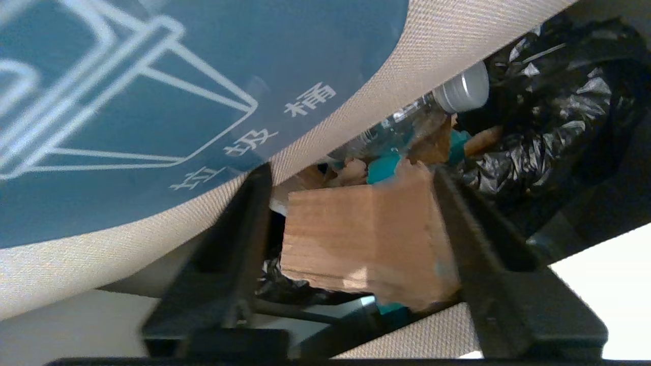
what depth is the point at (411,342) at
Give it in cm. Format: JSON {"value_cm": 12.5}
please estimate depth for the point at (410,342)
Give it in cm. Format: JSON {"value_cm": 12.5}
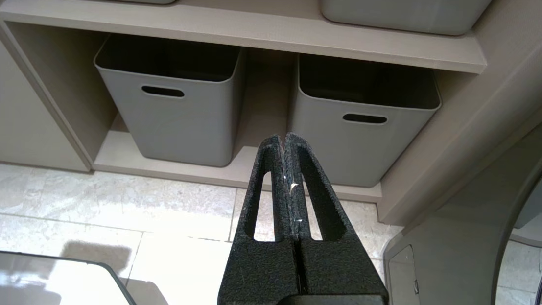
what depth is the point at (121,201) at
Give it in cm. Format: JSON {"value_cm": 77.2}
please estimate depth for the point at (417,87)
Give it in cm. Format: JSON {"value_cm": 65.3}
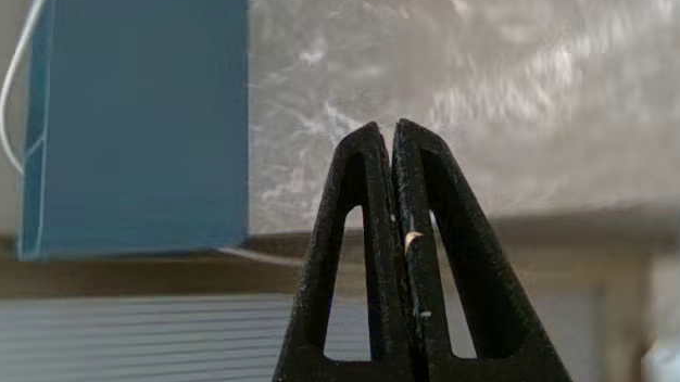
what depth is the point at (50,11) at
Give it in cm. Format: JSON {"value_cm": 56.8}
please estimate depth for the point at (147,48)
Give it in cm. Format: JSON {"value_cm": 61.3}
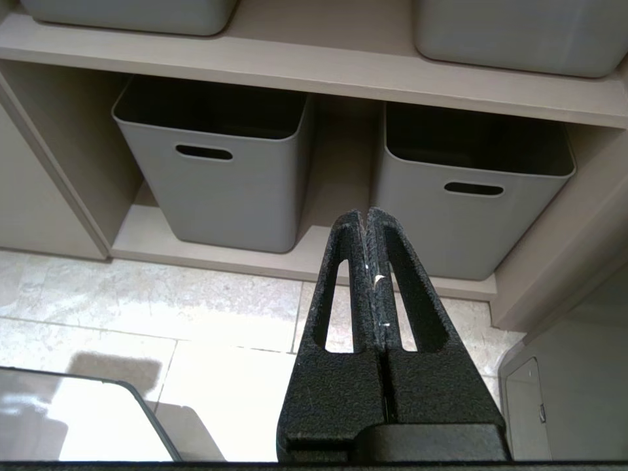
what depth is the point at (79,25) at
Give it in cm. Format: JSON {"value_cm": 50.3}
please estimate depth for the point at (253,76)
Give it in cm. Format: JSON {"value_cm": 47.3}
